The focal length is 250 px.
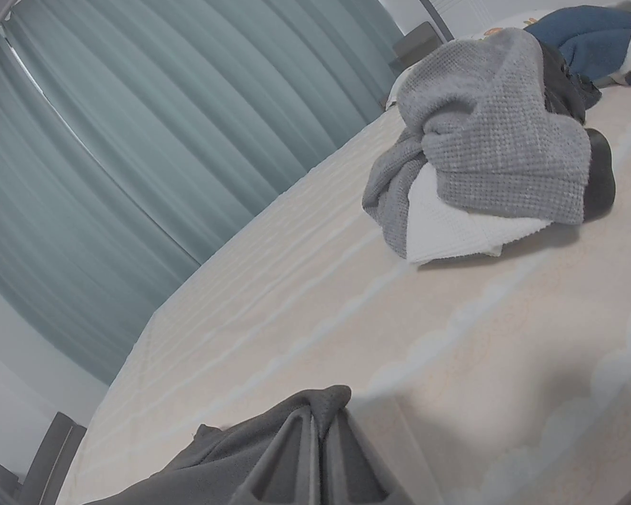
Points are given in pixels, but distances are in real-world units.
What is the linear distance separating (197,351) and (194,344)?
0.043m

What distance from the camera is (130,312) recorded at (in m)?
1.414

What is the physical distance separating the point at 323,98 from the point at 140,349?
1.385 metres

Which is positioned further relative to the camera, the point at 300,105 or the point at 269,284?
the point at 300,105

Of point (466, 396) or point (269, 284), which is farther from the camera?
point (269, 284)

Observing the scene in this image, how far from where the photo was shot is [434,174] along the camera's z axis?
167mm

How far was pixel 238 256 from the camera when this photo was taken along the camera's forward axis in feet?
2.159

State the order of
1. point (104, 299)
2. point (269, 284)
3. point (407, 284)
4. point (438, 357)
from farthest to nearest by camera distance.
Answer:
point (104, 299), point (269, 284), point (407, 284), point (438, 357)

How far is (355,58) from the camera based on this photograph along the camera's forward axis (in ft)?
3.772

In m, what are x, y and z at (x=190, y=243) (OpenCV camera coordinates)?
(-0.705, -0.063, 1.305)

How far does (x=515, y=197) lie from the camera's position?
0.105 metres

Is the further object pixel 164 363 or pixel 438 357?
pixel 164 363

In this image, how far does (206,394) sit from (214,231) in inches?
46.73

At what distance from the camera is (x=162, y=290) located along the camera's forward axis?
138.3 cm

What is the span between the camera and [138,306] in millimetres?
1405

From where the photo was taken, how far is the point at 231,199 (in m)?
1.262

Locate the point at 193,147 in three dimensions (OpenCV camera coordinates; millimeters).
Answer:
(-617, -542, 1140)

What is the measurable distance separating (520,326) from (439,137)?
0.114 metres

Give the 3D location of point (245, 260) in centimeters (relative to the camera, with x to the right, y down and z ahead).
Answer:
(-16.1, 1.8, 56.0)

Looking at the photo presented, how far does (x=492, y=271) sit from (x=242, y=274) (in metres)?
0.438

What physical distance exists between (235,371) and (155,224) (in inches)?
52.13

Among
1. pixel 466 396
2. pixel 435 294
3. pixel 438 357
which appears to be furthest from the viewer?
pixel 435 294

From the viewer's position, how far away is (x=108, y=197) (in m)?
1.137
